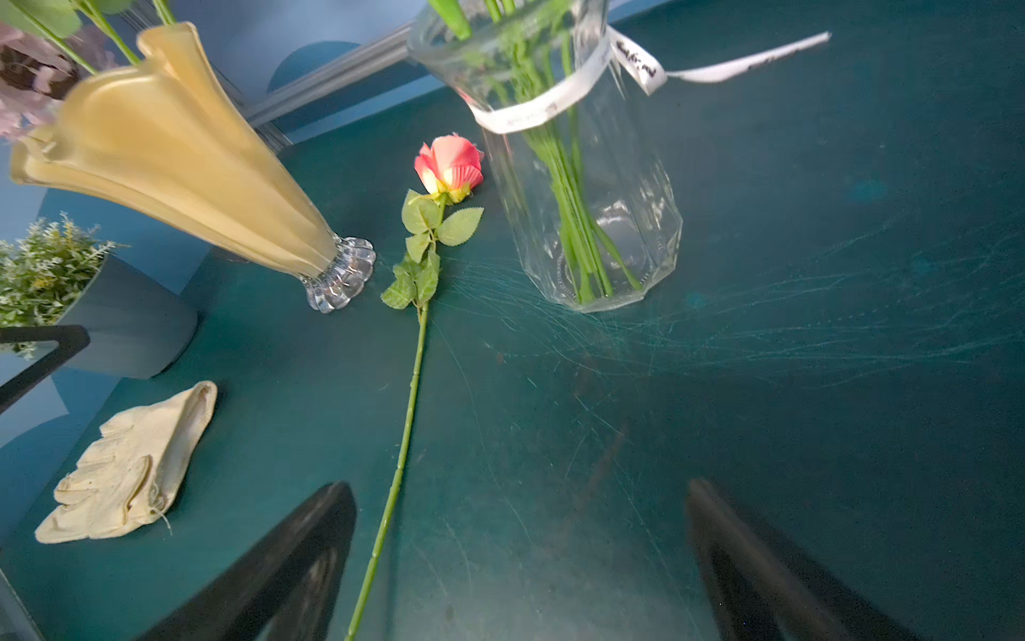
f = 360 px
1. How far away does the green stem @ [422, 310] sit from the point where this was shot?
33.0 centimetres
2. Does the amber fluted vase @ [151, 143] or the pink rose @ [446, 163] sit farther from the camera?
the pink rose
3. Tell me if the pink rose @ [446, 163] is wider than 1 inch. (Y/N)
Y
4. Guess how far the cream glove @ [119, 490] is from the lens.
38.5 centimetres
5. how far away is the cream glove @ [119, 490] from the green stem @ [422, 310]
38.8 centimetres
